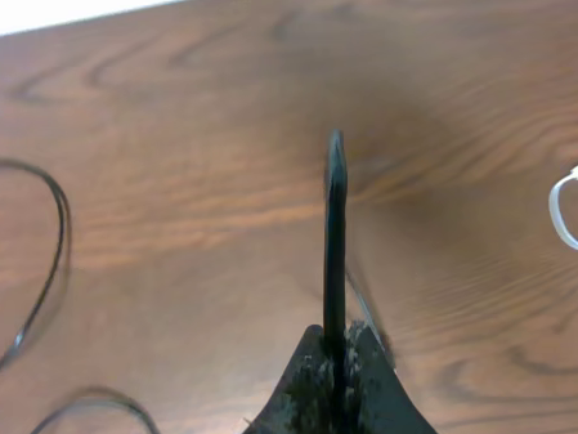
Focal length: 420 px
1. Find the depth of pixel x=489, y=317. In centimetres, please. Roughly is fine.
That's 41 cm.
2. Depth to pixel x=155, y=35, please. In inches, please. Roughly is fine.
Pixel x=155, y=35 sits about 22 in away.
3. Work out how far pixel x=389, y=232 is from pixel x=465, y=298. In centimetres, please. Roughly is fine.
Roughly 10 cm in a straight line.
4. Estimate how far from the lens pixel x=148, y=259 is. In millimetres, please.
467 mm or so.
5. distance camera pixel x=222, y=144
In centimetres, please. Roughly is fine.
It's roughly 50 cm from the lens.
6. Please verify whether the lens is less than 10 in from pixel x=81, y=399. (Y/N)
N
